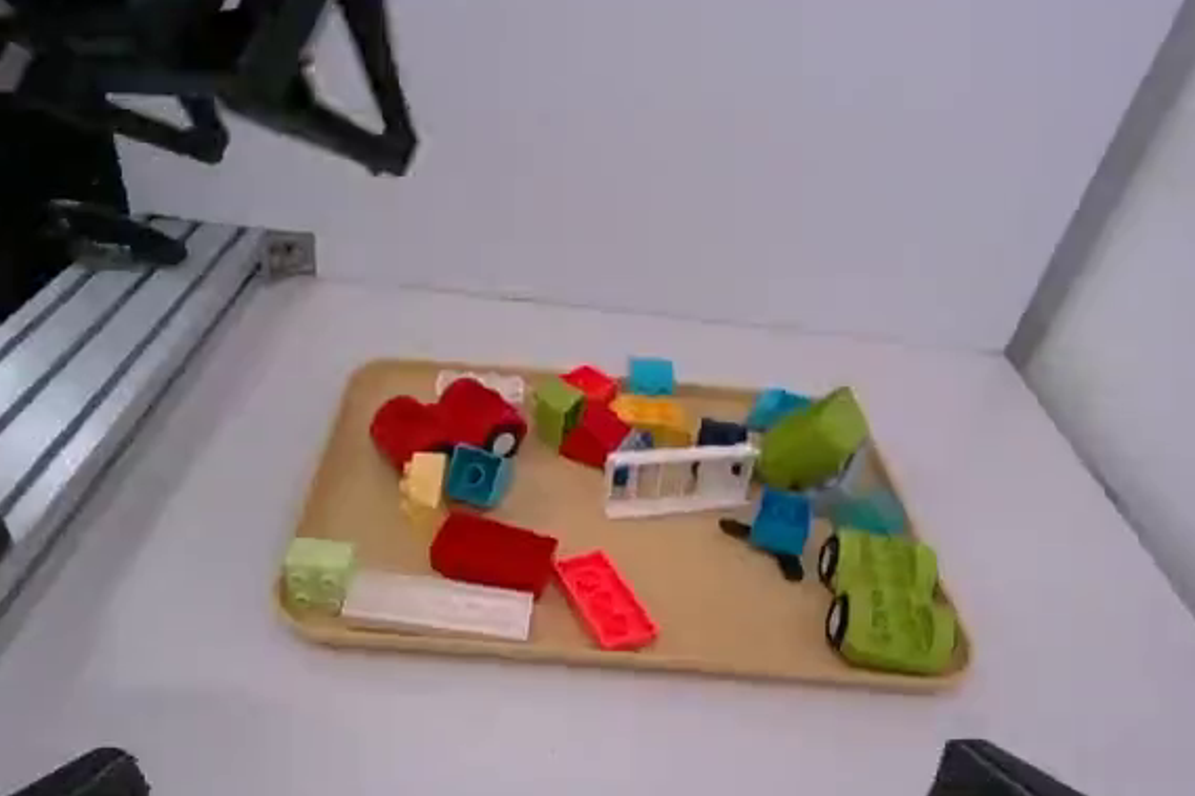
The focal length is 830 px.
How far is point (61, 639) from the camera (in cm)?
40.9
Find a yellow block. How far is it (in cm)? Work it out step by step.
Location: (662, 416)
Edge pixels: (624, 421), (687, 421)
Size in the image = 687 - 624 = 63 px
Actual size ≈ 4.5 cm
Distance from the camera = focal length · actual size / size in the image = 830 · 4.5 / 63 = 59.3 cm
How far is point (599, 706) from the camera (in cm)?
40.9
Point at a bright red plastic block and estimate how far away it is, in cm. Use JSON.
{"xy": [605, 603], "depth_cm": 44.0}
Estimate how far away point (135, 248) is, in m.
0.639
